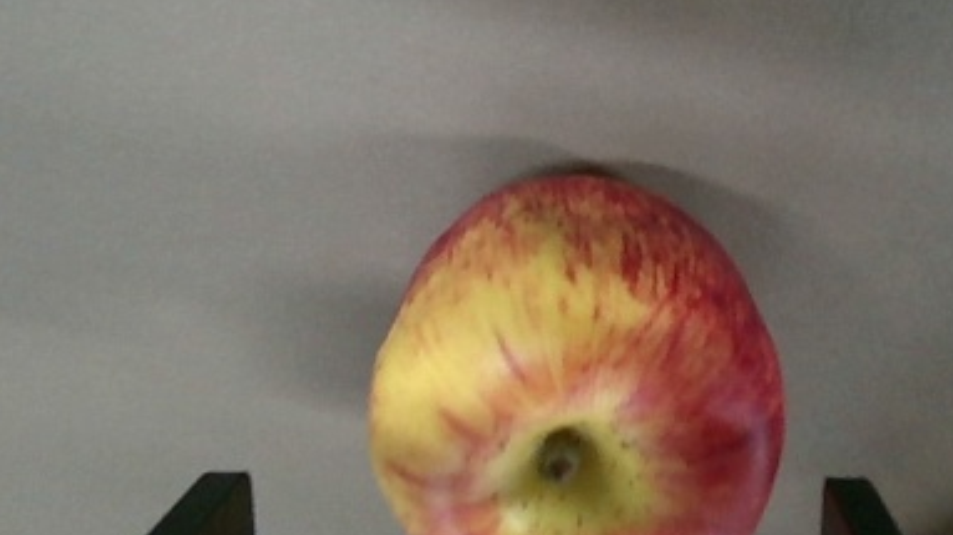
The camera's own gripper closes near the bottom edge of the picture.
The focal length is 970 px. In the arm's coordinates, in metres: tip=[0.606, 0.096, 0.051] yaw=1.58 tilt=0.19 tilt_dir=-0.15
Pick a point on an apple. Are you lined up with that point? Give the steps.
Apple: pixel (578, 431)
Spot straight below the gripper: (537, 529)
Error right in the image ~ 0.007 m
Error up in the image ~ 0.017 m
Image right, in the arm's axes = (cos(yaw), sin(yaw)) = (cos(1.58), sin(1.58)) = (-0.009, 1.000)
Image up, in the arm's axes = (-sin(yaw), cos(yaw)) = (-1.000, -0.009)
Move = error right * image right + error up * image up = 0.007 * (-0.009, 1.000) + 0.017 * (-1.000, -0.009) = (-0.017, 0.007) m
Goal = tip + move = (0.606, 0.096) + (-0.017, 0.007) = (0.589, 0.103) m
Distance to move = sqrt((-0.017)**2 + 0.007**2) = 0.018 m
Lined up (within 0.02 m)? 0.018 < 0.02, so yes
